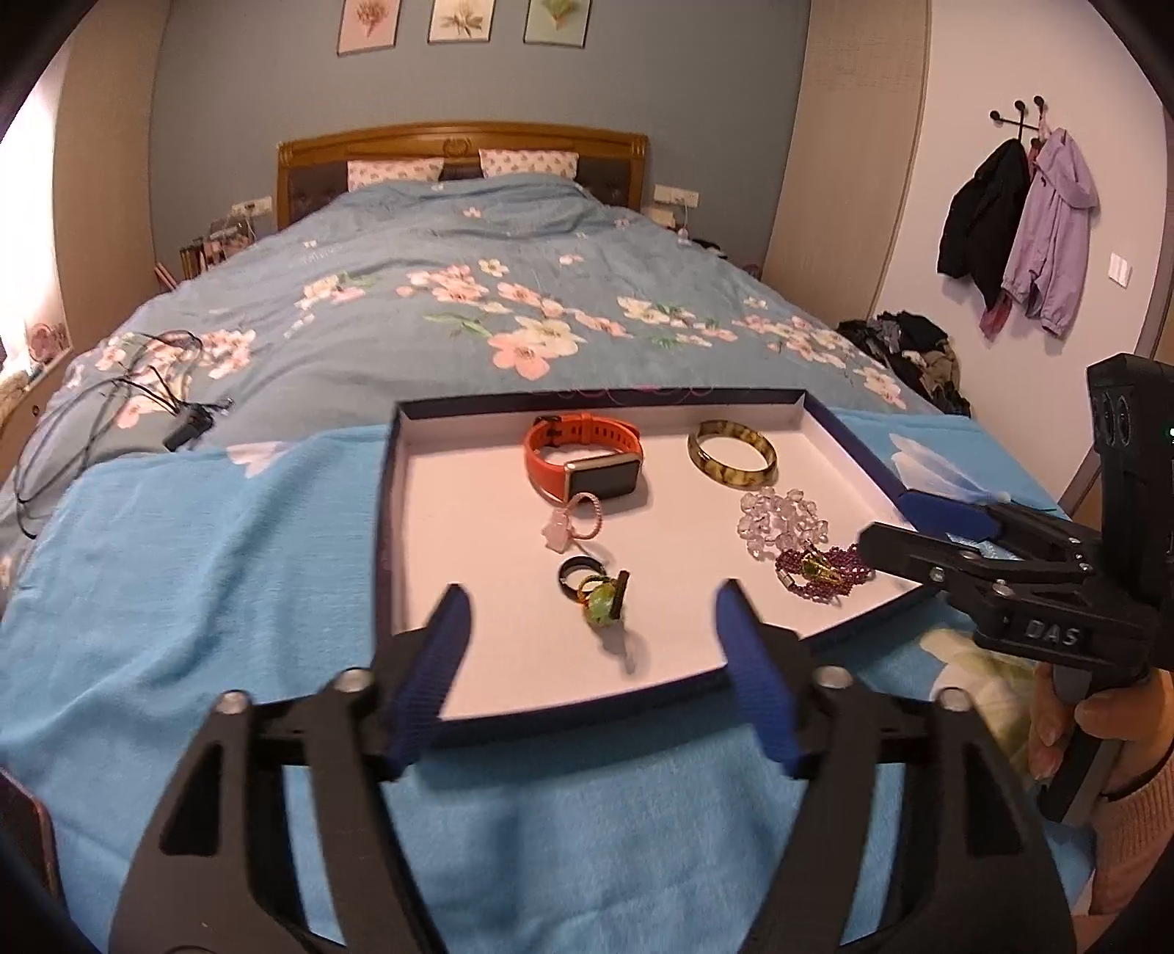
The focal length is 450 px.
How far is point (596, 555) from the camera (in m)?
0.215
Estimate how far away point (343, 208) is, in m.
1.320
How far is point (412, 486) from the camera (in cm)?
23.5
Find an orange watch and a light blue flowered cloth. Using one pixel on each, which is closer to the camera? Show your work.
Orange watch: pixel (605, 475), depth ~ 23.3 cm
Light blue flowered cloth: pixel (560, 833), depth ~ 11.5 cm
Comparison: 11.5 < 23.3
Closer: light blue flowered cloth
